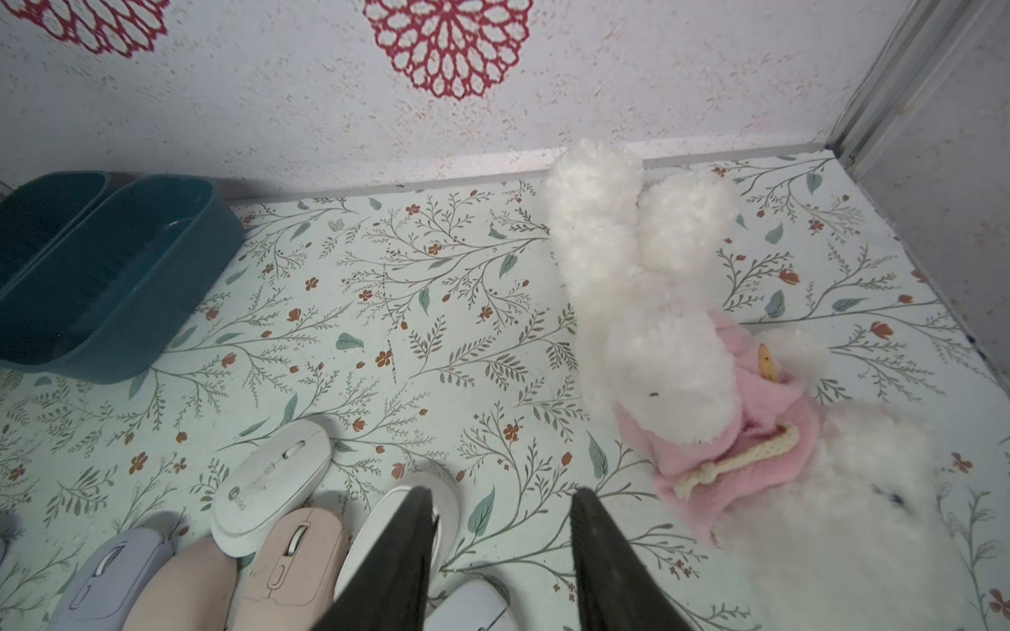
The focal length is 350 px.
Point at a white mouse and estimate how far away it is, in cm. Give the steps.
Pixel: (271, 482)
Edges: (243, 462), (293, 508)
Span in the image = √((293 − 243)² + (508 − 462)²) = 68 px
Actual span ≈ 5.5 cm
Depth = focal length × actual span ÷ span in the image = 350 × 5.5 ÷ 68 = 28.3 cm
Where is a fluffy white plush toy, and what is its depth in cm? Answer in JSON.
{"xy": [794, 480], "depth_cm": 16.0}
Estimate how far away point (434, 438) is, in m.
0.302
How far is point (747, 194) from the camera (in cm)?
39.0
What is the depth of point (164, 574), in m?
0.252
